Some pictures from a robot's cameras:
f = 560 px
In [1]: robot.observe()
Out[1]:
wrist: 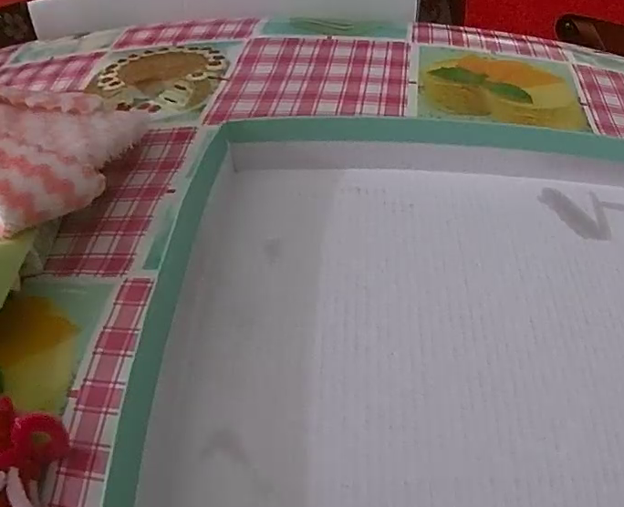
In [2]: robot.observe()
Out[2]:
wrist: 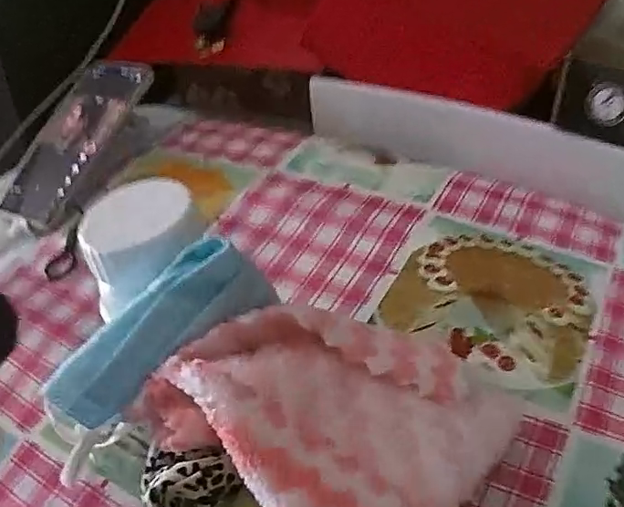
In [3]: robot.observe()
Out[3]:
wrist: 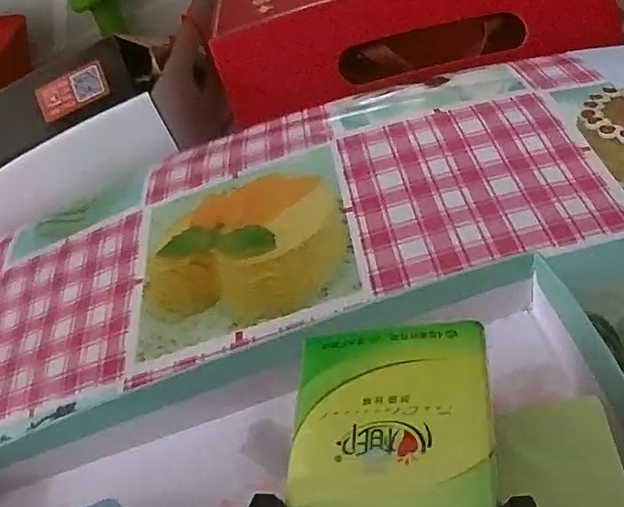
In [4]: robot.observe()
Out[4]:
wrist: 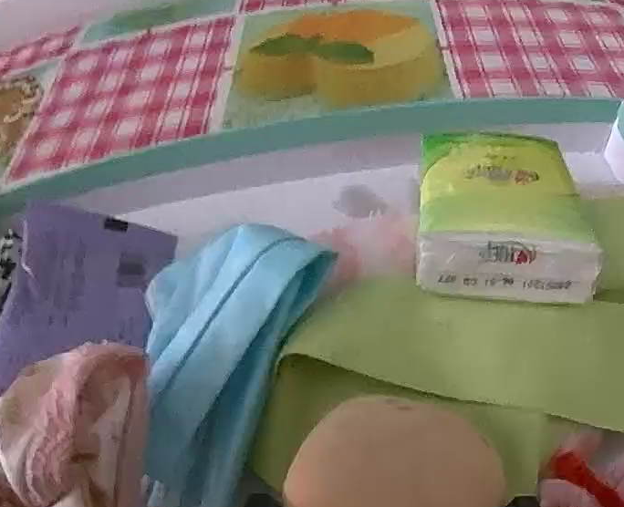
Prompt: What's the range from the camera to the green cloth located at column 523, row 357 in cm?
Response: ~13.7 cm.

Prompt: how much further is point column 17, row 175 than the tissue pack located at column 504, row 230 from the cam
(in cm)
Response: ~15.4 cm.

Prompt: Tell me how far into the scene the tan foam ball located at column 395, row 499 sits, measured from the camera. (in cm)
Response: ~10.3 cm.

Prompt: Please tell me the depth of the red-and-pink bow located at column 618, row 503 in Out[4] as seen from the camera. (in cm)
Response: ~11.4 cm.

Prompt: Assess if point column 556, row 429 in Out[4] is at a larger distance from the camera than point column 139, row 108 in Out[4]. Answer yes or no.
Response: No.

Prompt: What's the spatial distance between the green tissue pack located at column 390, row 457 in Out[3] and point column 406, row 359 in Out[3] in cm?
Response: ~2.5 cm.

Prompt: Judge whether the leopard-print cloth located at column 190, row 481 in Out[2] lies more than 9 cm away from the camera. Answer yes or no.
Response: Yes.

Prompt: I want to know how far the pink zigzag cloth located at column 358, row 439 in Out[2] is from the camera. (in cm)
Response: ~17.6 cm.

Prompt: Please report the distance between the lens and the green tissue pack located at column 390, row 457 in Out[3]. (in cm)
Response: ~11.1 cm.

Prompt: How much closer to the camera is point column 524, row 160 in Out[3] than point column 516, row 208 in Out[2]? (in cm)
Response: 8.2 cm.

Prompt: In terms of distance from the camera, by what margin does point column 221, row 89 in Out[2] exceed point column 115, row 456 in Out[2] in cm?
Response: ~46.1 cm.

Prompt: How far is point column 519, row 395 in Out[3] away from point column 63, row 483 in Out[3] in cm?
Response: ~19.9 cm.

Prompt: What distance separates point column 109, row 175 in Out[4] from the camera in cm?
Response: ~23.1 cm.

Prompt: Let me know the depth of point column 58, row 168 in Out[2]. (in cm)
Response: ~42.1 cm.

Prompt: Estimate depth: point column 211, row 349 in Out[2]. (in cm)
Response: ~18.4 cm.

